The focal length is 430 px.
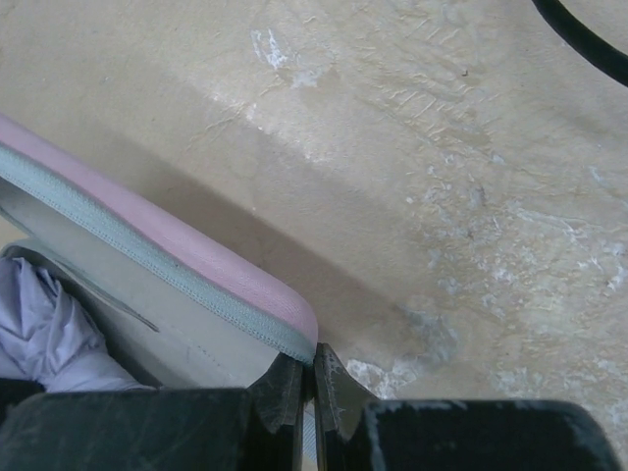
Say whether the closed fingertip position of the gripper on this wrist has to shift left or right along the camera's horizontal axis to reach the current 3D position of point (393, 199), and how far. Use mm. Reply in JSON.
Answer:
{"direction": "right", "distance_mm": 38}

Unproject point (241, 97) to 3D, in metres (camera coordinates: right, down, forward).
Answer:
(-0.037, -0.071, 0.220)

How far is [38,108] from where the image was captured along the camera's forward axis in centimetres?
26.2

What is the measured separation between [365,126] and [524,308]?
0.108m

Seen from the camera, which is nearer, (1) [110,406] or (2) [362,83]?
(1) [110,406]

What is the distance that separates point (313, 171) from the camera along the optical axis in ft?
0.685

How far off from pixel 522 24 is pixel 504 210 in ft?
0.260

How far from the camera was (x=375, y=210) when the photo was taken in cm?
20.0

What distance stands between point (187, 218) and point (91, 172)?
0.094 metres

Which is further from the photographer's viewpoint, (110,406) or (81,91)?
(81,91)

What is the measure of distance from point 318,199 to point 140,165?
107mm

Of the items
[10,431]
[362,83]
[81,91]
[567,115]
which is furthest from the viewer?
[81,91]

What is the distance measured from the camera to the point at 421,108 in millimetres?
193

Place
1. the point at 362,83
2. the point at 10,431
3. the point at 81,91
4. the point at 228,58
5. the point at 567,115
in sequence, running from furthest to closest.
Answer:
the point at 81,91, the point at 228,58, the point at 362,83, the point at 567,115, the point at 10,431

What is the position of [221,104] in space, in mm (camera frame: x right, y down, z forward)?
(-49, -69, 224)

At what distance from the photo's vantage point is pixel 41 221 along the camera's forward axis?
18.8 centimetres

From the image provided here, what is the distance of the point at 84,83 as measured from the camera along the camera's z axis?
251 millimetres

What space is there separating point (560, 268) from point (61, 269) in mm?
242

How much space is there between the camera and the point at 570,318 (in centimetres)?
17.5

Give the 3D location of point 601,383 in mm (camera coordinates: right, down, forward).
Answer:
(118, 61, 172)

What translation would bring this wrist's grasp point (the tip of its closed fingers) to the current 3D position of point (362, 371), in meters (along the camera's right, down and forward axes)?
(0.025, 0.027, 0.057)

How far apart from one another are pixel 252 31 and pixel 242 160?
66 millimetres

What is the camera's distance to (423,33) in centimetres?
19.2

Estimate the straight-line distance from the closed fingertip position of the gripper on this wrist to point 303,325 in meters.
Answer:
0.023

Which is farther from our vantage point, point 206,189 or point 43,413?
point 206,189

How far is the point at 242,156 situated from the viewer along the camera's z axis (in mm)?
220

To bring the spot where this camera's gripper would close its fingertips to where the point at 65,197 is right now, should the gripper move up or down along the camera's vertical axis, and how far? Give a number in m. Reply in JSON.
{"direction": "up", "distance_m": 0.049}
